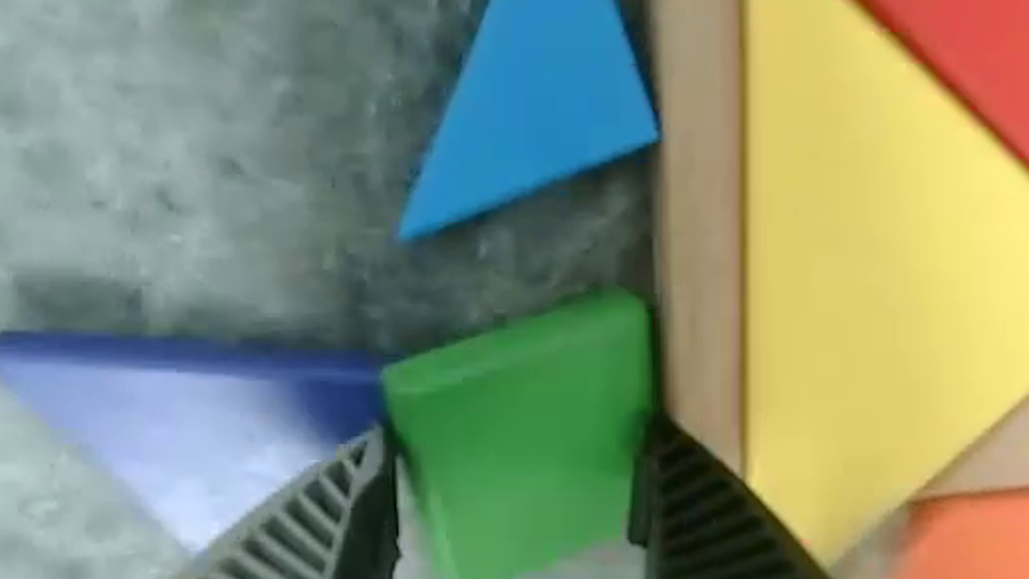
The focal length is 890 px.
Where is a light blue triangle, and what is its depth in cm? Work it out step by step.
Pixel: (544, 70)
Endpoints: (471, 49), (656, 126)
Size in the image = sqrt((656 - 471)^2 + (126 - 49)^2) = 200 px
Physical size ≈ 2.3 cm
Distance from the camera = focal length * physical size / size in the image = 890 * 2.3 / 200 = 10.2 cm
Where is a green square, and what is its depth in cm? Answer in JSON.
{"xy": [522, 441], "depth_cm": 11.4}
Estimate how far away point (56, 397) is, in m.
0.113
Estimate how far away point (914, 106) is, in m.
0.102
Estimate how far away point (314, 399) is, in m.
0.115
